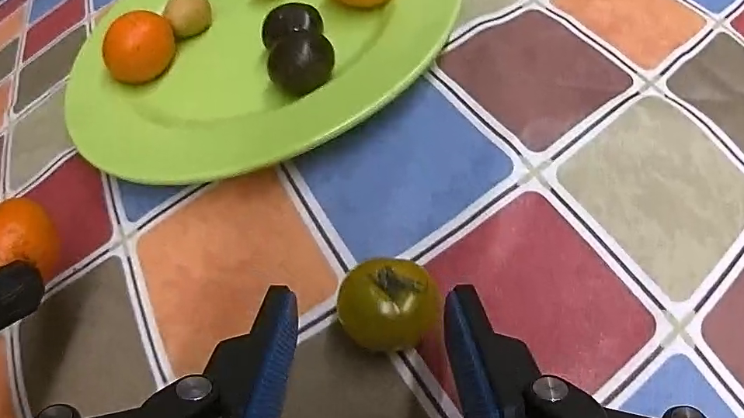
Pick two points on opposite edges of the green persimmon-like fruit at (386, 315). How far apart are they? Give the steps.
True size: about 2.7 cm
Opposite edges: (383, 352), (393, 259)
Size in pixels = sqrt((393 - 383)^2 + (352 - 259)^2) = 94 px
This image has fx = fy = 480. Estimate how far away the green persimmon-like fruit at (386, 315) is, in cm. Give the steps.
Depth = focal length * true size / size in pixels = 480 * 2.7 / 94 = 13.8 cm
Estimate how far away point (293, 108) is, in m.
0.189
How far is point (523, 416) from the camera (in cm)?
7.3
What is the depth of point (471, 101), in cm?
19.2
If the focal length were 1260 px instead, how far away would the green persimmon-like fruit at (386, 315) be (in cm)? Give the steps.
Depth = focal length * true size / size in pixels = 1260 * 2.7 / 94 = 36.2 cm
